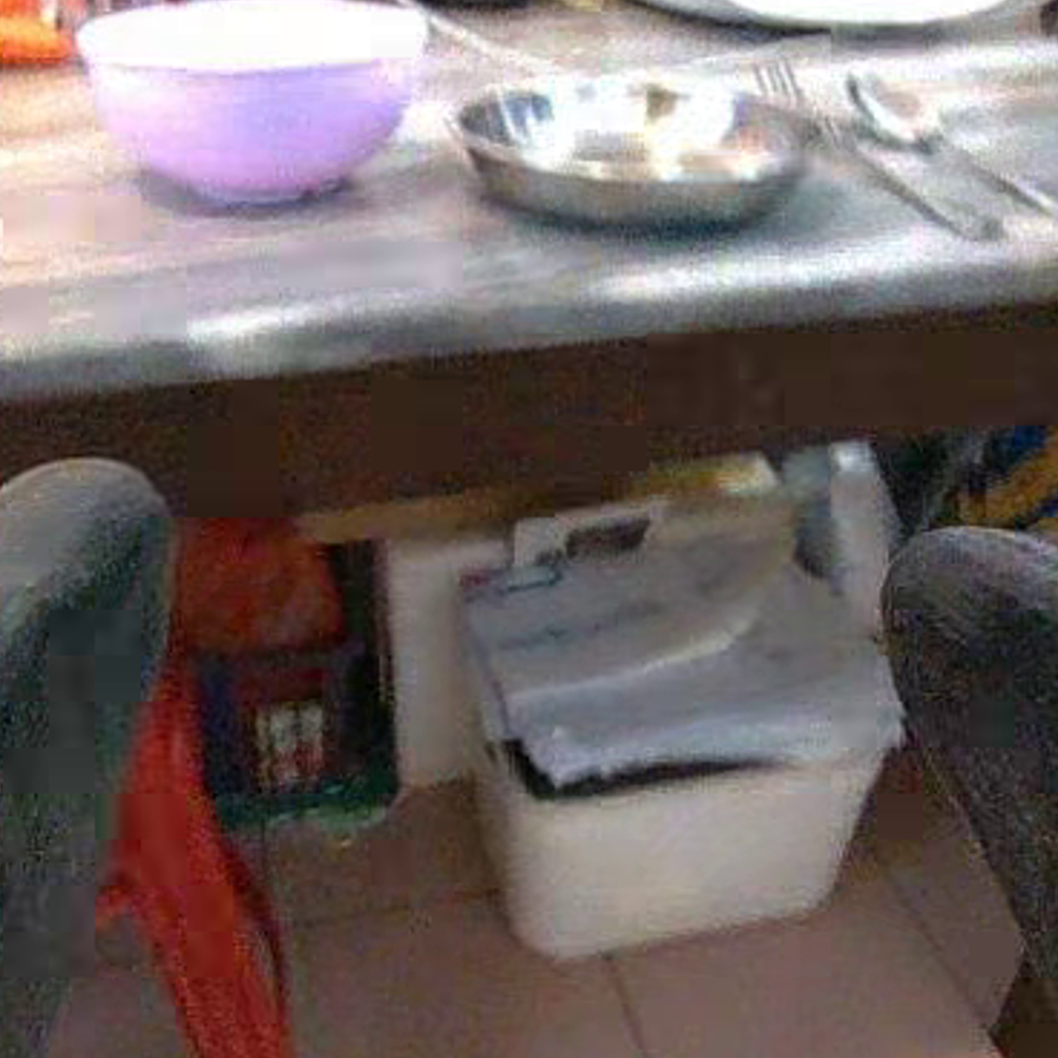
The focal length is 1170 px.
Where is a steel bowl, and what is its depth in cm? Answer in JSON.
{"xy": [723, 176], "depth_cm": 43.6}
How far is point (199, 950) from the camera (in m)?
0.700
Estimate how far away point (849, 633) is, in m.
0.991
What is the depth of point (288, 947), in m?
1.063
